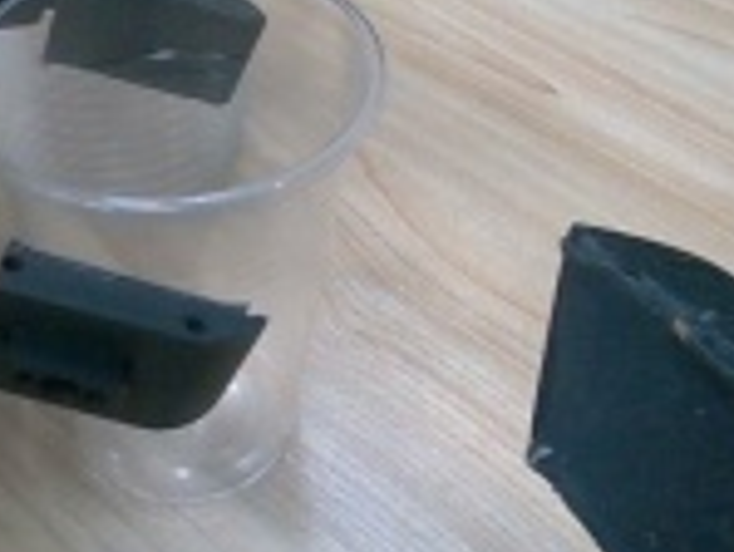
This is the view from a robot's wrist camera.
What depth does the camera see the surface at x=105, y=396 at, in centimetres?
It's 15.4 cm away.
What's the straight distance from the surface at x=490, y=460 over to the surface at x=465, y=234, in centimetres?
I get 6.8 cm.
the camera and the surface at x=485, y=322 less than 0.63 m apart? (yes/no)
Yes.
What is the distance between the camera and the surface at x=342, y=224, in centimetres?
Approximately 28.1 cm.
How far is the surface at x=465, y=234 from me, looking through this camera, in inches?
Roughly 11.1 in.
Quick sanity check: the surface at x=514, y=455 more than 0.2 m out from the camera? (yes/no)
Yes.
